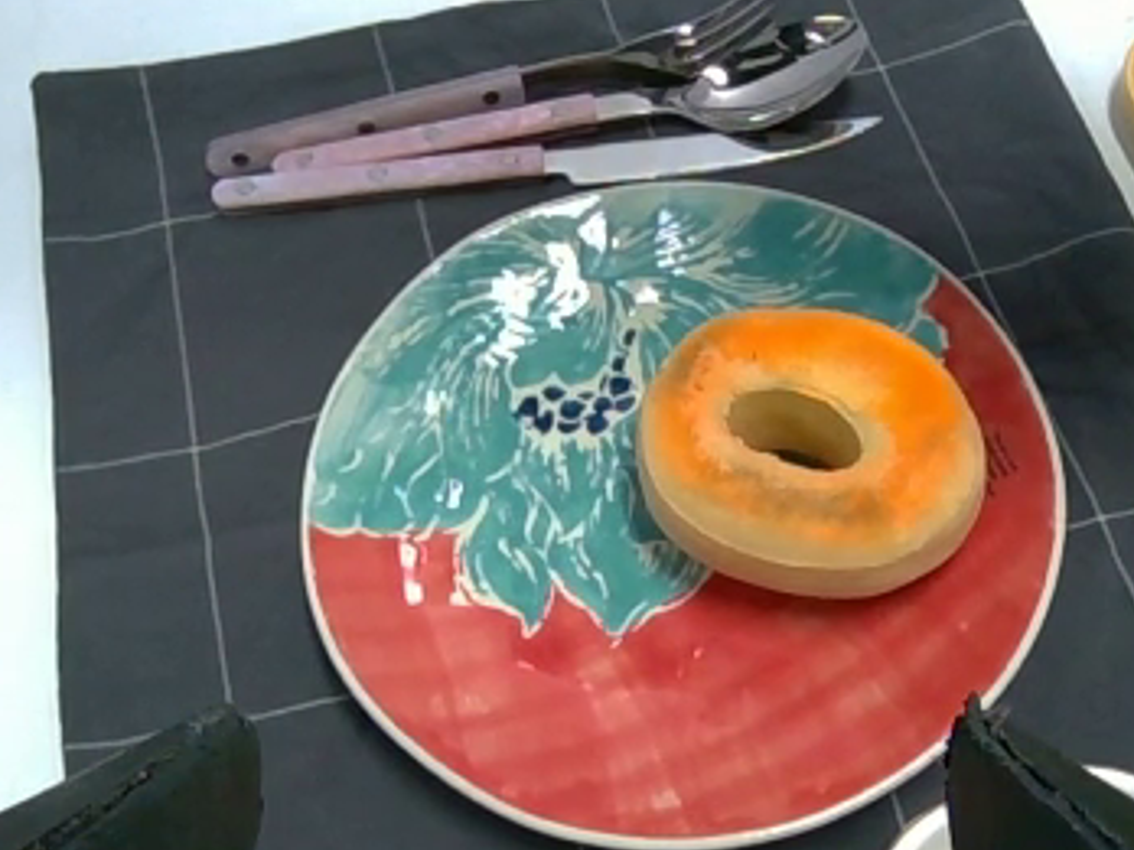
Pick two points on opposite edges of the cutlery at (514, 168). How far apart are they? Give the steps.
Real size ~ 22.2 cm
Edge pixels: (212, 192), (846, 142)
Apparent size = sqrt((846 - 212)**2 + (192 - 142)**2) = 636 px
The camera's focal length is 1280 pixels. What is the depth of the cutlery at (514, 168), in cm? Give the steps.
Depth = focal length * real size / apparent size = 1280 * 22.2 / 636 = 44.7 cm
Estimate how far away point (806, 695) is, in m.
0.350
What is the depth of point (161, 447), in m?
0.405
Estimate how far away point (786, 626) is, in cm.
36.1
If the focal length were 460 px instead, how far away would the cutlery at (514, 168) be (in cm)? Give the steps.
Depth = focal length * real size / apparent size = 460 * 22.2 / 636 = 16.1 cm
